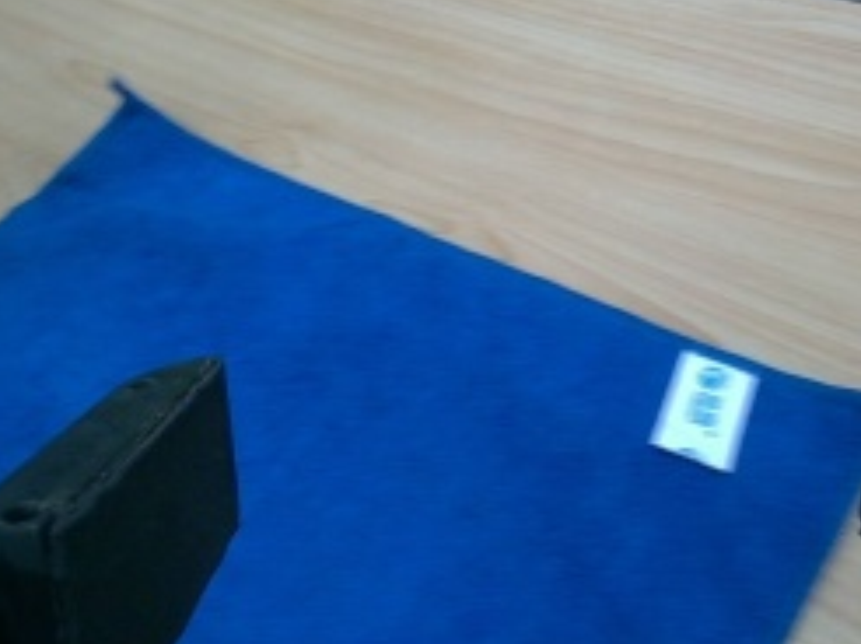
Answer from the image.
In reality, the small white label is 2.1 cm wide.
